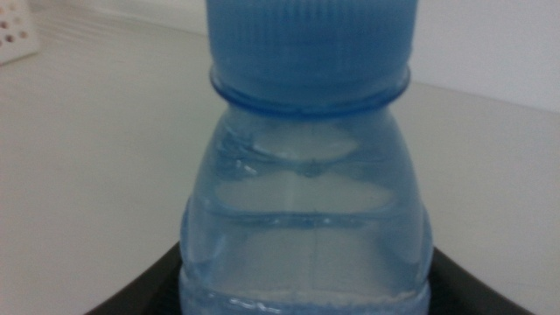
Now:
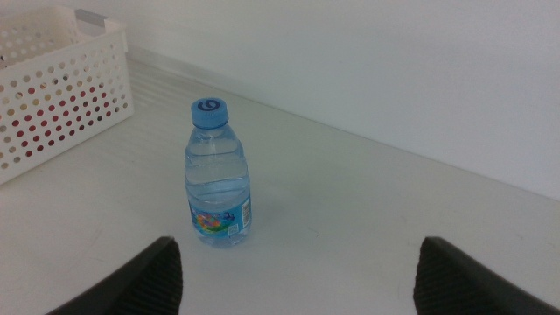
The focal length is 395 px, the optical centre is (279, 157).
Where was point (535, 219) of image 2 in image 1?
out of view
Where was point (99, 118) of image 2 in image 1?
out of view
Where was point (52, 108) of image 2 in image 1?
out of view
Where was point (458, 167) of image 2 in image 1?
[482, 96]
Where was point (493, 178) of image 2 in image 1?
[535, 107]
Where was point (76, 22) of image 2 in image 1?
out of view
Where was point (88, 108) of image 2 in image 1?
out of view
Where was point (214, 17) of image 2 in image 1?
out of view
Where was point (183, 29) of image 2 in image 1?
out of view
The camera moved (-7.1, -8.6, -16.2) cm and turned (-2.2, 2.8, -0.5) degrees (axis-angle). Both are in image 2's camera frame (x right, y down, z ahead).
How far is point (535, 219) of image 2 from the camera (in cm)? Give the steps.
Same point in image 1: out of view, so can't triangulate
Estimated depth ≈ 47.5 cm
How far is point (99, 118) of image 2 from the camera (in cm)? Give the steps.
Same point in image 1: out of view, so can't triangulate
Estimated depth ≈ 59.0 cm
